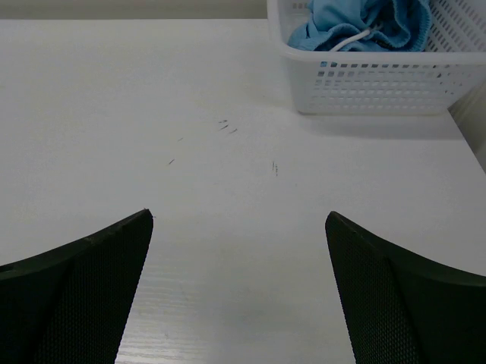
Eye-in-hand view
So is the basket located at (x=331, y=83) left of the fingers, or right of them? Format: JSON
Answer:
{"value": "right"}
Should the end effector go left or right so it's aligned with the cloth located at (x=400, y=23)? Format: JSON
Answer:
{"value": "right"}
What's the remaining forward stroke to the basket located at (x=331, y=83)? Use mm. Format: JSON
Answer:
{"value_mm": 212}
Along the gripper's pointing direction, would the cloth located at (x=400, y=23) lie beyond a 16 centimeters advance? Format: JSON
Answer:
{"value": true}
